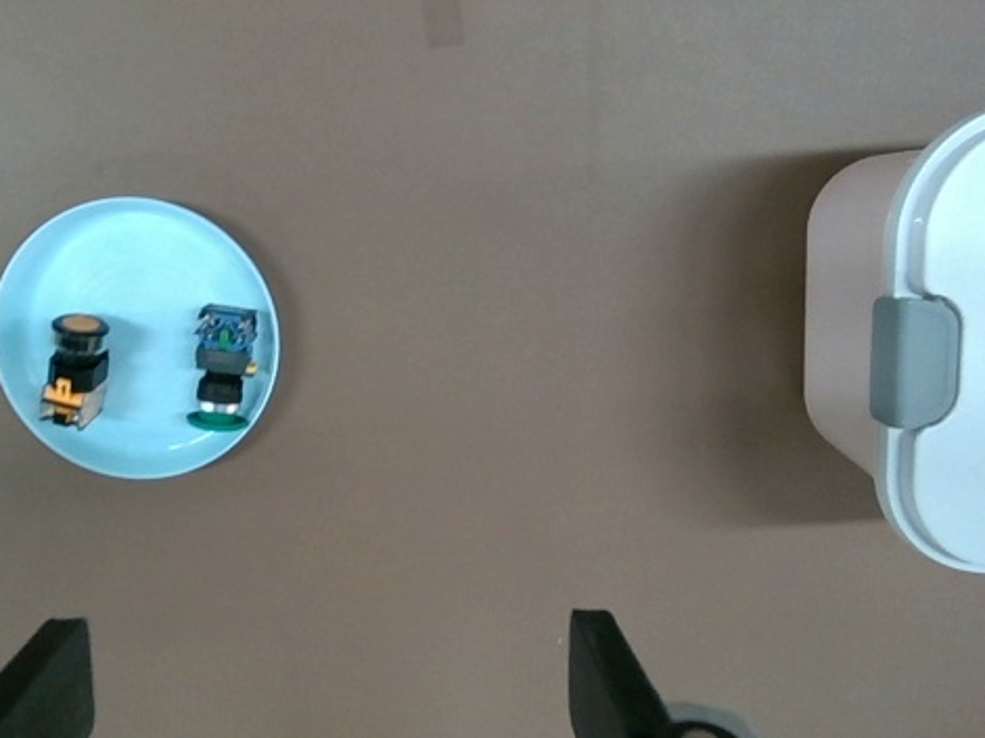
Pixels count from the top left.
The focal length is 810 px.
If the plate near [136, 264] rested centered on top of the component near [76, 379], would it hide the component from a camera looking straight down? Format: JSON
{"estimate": "yes"}
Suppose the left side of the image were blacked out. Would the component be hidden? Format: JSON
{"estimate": "yes"}
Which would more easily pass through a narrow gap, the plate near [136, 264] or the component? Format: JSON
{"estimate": "the component"}
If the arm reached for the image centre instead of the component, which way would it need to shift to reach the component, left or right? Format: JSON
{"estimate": "left"}
